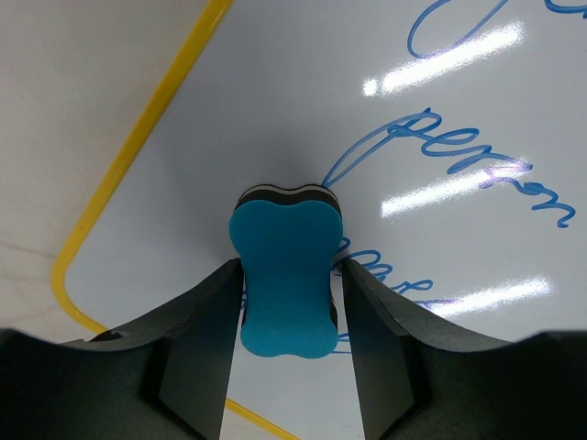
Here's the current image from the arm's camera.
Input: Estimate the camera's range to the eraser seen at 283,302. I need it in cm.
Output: 14.3 cm.
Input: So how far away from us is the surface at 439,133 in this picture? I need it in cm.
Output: 13.0 cm.
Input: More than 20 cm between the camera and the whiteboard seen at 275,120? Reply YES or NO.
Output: NO.
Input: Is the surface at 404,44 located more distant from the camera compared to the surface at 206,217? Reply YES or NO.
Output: NO.
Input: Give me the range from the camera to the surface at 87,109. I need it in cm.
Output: 13.5 cm.
